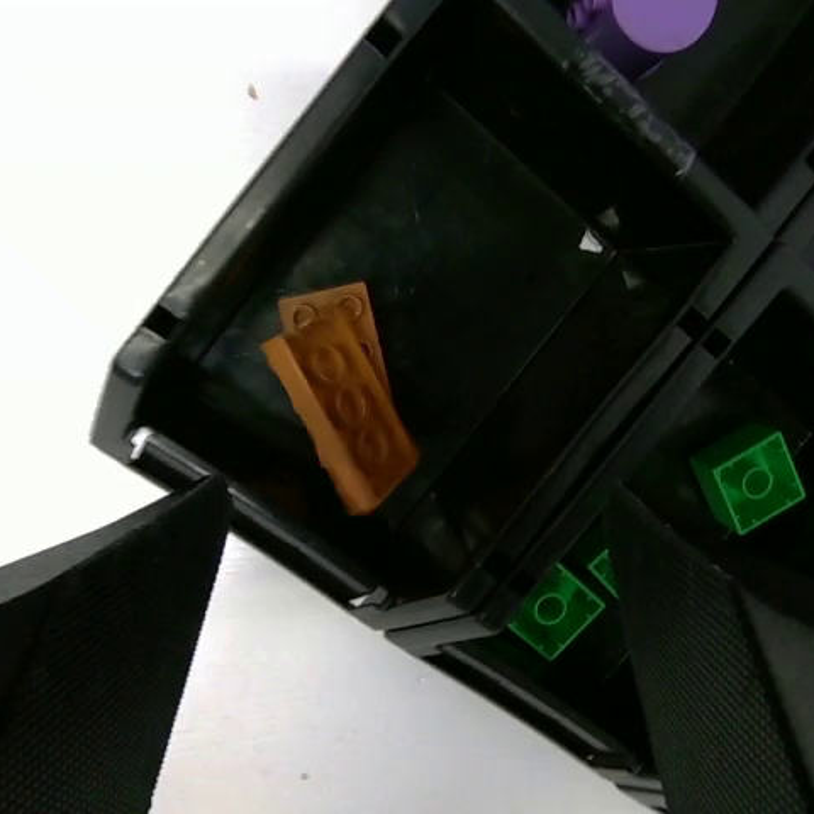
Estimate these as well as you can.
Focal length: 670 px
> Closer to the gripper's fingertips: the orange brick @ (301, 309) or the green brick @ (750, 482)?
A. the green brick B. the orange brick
B
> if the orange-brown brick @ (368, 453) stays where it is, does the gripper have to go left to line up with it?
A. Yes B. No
A
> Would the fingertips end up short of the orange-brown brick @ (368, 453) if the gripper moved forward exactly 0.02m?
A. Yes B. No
A
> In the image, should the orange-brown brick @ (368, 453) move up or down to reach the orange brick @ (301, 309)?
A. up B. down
A
